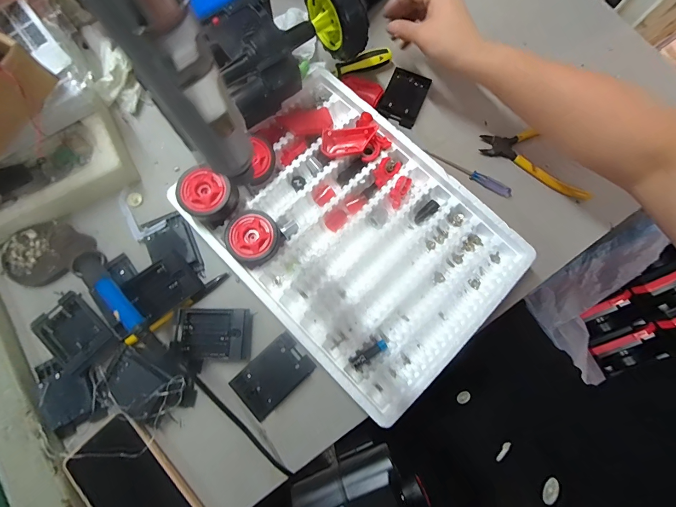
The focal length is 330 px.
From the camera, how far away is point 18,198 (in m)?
0.376

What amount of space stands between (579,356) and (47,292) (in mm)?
787

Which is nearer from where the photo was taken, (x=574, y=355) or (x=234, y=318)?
(x=234, y=318)

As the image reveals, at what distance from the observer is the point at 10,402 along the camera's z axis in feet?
1.105

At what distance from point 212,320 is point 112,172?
21.0 cm

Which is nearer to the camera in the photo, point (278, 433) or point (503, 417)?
point (278, 433)

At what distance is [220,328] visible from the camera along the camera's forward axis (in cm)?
37.5

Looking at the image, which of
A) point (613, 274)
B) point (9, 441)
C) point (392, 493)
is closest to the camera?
point (392, 493)

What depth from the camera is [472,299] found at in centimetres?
38.4

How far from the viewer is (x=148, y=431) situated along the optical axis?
0.352m

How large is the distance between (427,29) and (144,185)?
38.9cm

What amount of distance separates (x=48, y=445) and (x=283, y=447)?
0.233m

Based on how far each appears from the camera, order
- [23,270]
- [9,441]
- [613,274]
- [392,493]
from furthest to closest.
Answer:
1. [613,274]
2. [23,270]
3. [9,441]
4. [392,493]

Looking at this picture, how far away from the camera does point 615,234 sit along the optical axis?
52.9cm

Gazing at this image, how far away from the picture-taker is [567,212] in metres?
0.435

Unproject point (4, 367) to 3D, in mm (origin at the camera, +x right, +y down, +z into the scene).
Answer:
(-354, 120, 354)

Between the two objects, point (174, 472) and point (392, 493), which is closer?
point (392, 493)

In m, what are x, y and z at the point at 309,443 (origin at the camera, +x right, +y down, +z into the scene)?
(-0.031, 0.200, 0.362)

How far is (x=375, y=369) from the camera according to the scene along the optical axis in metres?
0.357

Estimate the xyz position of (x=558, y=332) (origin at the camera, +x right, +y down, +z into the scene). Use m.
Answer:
(0.384, 0.137, 0.598)

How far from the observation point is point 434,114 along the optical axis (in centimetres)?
45.2

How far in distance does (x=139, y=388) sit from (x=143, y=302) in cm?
8.8

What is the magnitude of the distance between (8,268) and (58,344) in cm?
11.1
